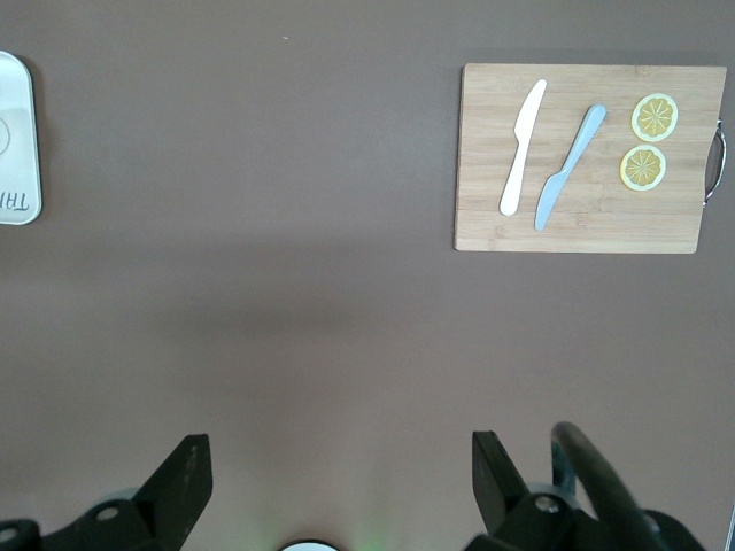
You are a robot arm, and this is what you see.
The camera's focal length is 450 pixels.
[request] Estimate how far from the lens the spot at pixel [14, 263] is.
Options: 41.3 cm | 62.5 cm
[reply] 62.5 cm
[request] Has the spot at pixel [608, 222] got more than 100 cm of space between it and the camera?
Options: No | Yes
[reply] No
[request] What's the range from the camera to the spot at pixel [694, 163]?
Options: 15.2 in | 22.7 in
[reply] 22.7 in
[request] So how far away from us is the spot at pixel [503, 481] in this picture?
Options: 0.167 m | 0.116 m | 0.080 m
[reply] 0.116 m
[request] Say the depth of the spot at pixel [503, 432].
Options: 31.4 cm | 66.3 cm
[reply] 66.3 cm
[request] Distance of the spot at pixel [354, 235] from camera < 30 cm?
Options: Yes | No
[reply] No
